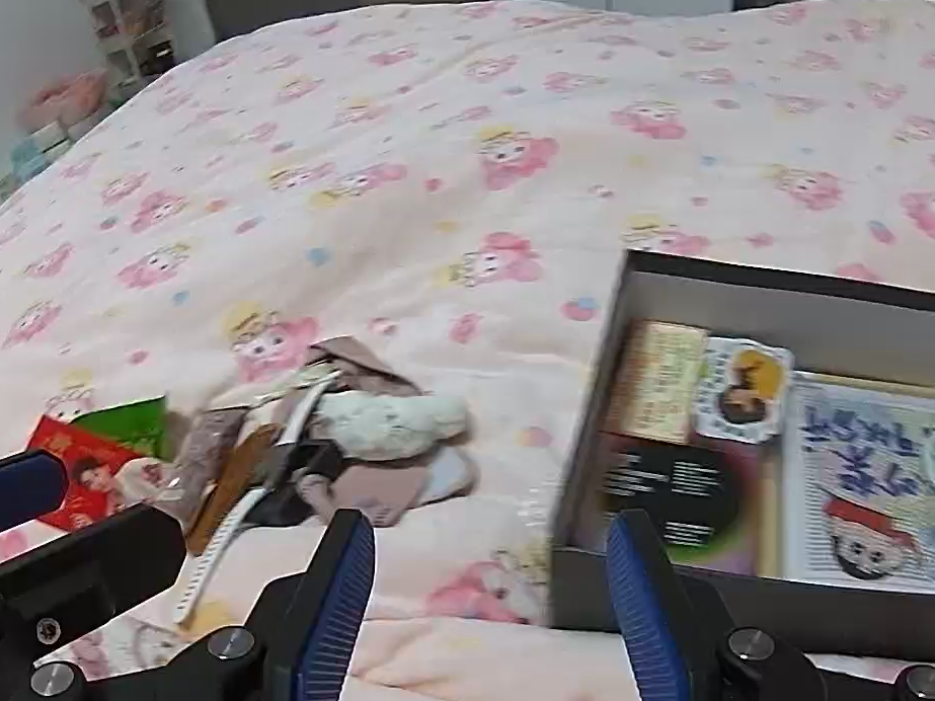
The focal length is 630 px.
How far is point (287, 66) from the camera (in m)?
1.019
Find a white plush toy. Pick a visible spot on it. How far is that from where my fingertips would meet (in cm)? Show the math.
Where the fingertips would meet: at (495, 532), depth: about 12.9 cm
White plush toy: at (371, 425), depth: about 40.5 cm
Ahead = object depth - fingertip depth = 40.5 - 12.9 = 27.6 cm
Right of the fingertips: about -8.0 cm
Down from the fingertips: about 0.6 cm
Total distance = sqrt(ahead^2 + right^2 + down^2) = sqrt(27.6^2 + (-8.0)^2 + 0.6^2) = 28.7 cm
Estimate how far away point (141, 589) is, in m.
0.105
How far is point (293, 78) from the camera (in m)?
0.968
